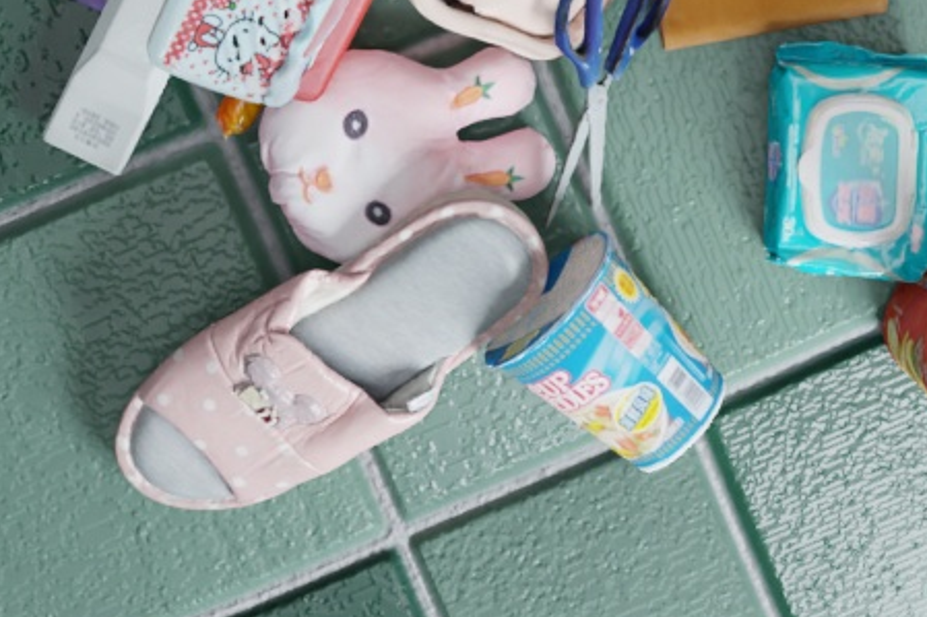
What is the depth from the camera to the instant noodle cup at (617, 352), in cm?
105.1
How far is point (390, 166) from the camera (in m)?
1.028
